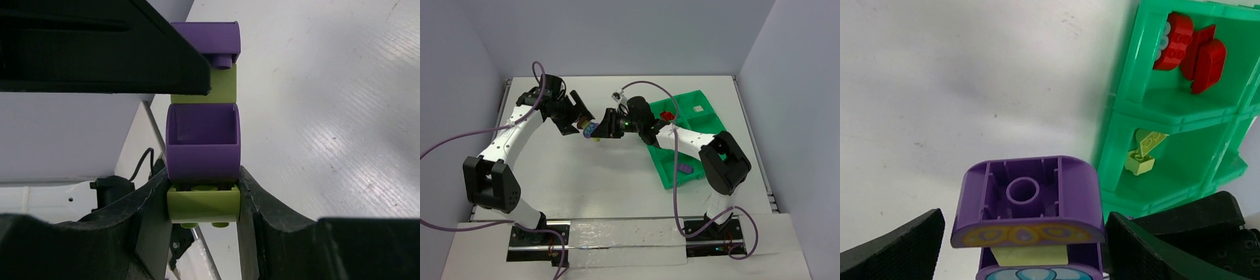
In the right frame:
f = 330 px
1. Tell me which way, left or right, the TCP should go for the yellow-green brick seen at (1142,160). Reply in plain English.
From the hand's current position, the yellow-green brick seen at (1142,160) is to the right.
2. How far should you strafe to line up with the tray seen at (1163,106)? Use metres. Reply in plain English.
In the left-right direction, the tray seen at (1163,106) is displaced from the claw by 0.150 metres right.
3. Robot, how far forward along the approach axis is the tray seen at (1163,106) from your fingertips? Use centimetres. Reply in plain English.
Moving straight along its axis, the tool tip reaches the level of the tray seen at (1163,106) after 22.1 centimetres.
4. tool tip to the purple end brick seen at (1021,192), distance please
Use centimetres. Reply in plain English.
The distance from the fingertips to the purple end brick seen at (1021,192) is 2.3 centimetres.
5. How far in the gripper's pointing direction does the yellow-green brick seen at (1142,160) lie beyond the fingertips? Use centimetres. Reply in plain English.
The remaining forward travel before the fingers are even with the yellow-green brick seen at (1142,160) is 22.4 centimetres.
